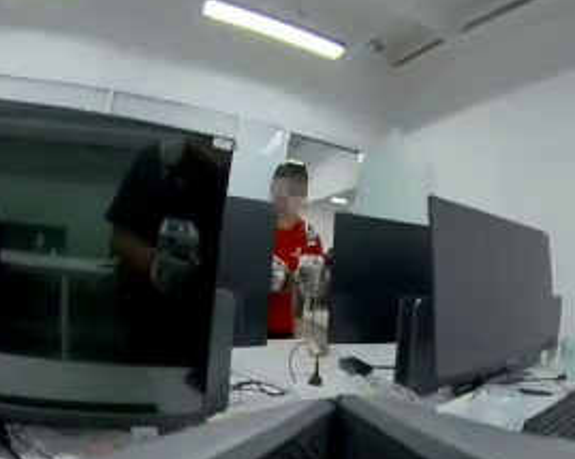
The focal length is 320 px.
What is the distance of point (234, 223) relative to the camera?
2.537 feet

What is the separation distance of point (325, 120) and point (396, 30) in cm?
131.4

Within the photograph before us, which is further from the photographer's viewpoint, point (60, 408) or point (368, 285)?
point (368, 285)

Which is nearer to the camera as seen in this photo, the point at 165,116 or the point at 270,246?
the point at 270,246

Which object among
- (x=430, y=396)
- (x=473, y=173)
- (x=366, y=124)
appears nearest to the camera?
(x=430, y=396)

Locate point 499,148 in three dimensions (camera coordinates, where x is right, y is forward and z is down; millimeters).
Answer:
(1652, 2192, -665)

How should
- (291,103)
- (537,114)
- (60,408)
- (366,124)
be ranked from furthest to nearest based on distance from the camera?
(366,124) > (291,103) > (537,114) > (60,408)

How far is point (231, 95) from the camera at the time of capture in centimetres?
294.6

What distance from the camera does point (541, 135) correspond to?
6.086ft

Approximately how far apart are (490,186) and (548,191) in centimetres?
49.4

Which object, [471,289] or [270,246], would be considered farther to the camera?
[270,246]

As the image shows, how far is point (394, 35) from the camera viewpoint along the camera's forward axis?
3195 millimetres

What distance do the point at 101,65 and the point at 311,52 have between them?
2077 millimetres

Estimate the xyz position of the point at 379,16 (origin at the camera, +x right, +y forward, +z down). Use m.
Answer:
(0.891, 2.896, -2.215)

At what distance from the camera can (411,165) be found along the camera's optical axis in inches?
122.48

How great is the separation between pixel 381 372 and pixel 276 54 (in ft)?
10.520

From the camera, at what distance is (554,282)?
164.1 centimetres

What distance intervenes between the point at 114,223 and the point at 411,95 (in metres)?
3.701

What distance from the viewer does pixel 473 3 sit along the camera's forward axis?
240.1cm

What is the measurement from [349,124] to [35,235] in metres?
3.444

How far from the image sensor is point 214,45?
2.889 meters

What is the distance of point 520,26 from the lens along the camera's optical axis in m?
2.084

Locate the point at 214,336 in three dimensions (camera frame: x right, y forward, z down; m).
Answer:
(-0.130, 0.547, 0.186)
